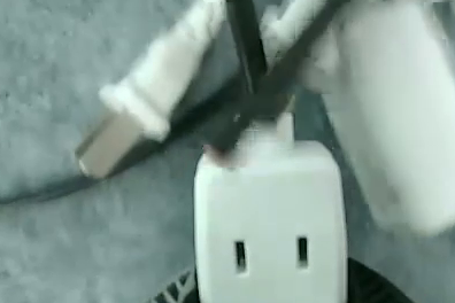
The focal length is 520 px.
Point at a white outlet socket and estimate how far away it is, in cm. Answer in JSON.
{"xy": [271, 261], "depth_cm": 10.1}
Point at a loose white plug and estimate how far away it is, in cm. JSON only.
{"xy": [145, 103], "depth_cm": 10.3}
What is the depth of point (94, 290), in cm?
12.5
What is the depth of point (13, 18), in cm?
11.6
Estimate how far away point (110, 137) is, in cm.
10.6
